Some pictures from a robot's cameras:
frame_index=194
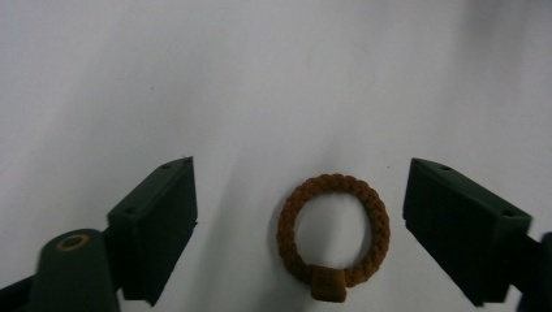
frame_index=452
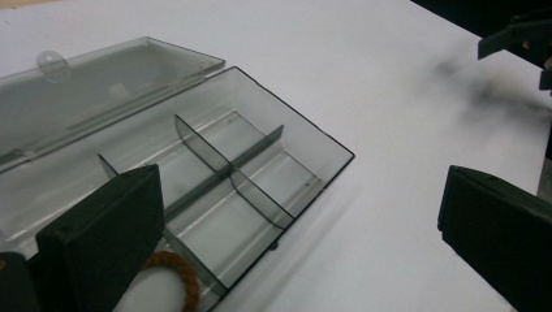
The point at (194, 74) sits 21.7 cm from the camera.
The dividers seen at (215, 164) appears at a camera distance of 21.0 cm.
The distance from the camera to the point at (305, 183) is 23.5 cm.
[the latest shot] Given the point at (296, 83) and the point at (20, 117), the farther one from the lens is the point at (296, 83).
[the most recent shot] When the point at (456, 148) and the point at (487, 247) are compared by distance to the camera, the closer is the point at (487, 247).
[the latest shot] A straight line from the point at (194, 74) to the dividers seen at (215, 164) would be 7.2 cm long.
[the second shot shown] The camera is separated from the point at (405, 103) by 34.0 cm.
